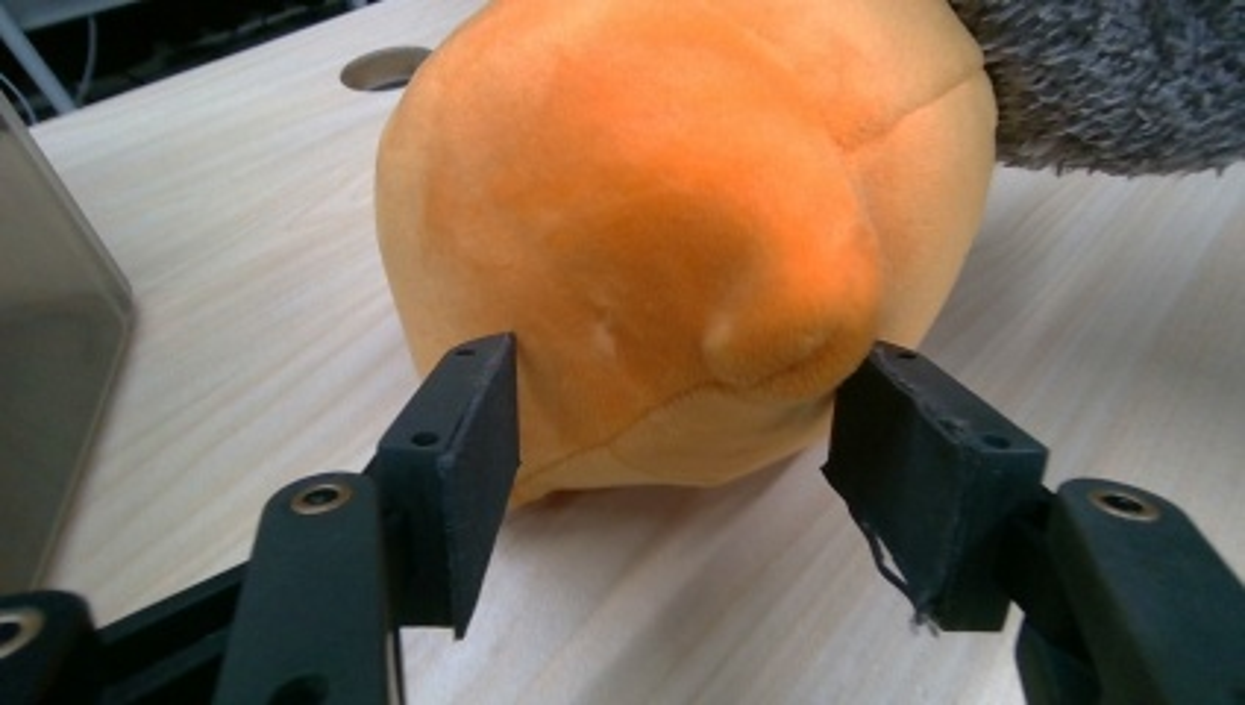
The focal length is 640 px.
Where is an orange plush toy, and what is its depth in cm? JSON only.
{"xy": [662, 221], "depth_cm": 9.7}
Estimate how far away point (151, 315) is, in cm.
20.5
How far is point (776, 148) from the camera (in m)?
0.094
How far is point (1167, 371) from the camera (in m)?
0.173
